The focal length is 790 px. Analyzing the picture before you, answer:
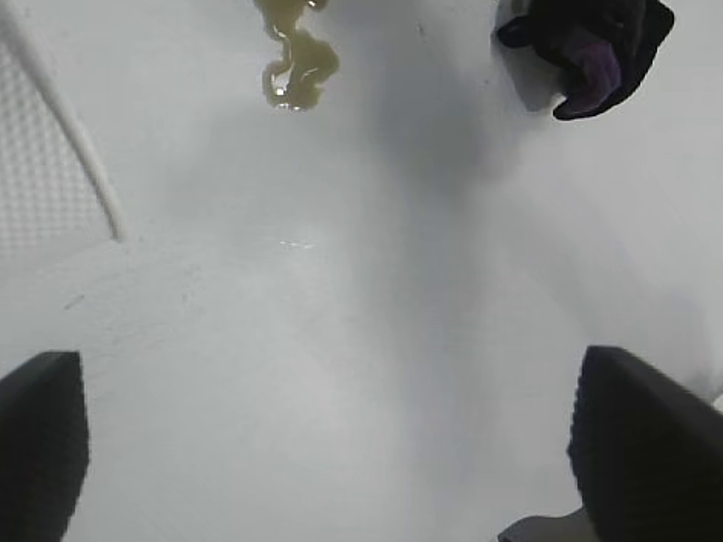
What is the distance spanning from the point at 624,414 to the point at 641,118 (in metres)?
0.382

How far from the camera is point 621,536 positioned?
0.370ft

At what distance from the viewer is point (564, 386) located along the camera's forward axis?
460mm

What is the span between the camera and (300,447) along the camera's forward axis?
350 mm

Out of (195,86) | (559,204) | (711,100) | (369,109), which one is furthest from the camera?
(711,100)

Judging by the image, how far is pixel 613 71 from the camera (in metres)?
0.360

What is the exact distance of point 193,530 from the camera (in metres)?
0.324

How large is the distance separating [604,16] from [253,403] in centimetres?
22.9

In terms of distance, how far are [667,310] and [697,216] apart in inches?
2.48

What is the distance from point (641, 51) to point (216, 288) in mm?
237

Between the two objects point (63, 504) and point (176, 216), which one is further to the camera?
point (176, 216)

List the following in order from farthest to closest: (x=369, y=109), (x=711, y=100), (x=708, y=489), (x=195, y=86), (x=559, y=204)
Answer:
(x=711, y=100) → (x=559, y=204) → (x=369, y=109) → (x=195, y=86) → (x=708, y=489)

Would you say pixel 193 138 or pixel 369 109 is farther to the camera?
pixel 369 109

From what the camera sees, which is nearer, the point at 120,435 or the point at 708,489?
the point at 708,489

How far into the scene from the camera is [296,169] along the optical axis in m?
0.317

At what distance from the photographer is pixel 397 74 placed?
33.7 centimetres

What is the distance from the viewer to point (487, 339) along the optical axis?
16.19 inches

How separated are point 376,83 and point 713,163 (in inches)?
11.13

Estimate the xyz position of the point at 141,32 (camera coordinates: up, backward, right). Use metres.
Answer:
(0.082, -0.266, -0.076)

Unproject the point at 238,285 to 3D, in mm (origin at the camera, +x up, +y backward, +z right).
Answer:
(-6, -312, -49)

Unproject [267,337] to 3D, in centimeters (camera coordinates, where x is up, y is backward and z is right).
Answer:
(-2.7, -32.6, -3.9)

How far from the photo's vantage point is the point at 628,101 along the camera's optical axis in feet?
1.451

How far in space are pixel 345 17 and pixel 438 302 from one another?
14.3 cm
